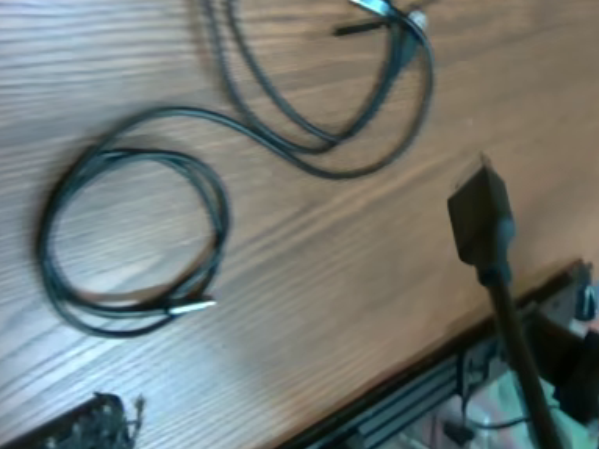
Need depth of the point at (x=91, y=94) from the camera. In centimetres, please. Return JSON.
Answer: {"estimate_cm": 28.2}
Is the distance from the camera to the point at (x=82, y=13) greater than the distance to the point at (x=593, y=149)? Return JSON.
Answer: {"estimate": false}
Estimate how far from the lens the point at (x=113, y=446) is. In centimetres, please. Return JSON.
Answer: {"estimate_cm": 9.4}
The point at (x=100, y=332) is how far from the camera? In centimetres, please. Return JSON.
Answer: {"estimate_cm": 32.2}
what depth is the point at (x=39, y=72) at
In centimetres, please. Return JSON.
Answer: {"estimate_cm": 26.9}
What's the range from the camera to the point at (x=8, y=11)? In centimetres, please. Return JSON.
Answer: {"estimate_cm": 25.5}
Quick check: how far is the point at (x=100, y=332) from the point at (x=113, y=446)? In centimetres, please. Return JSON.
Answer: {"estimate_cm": 24.5}
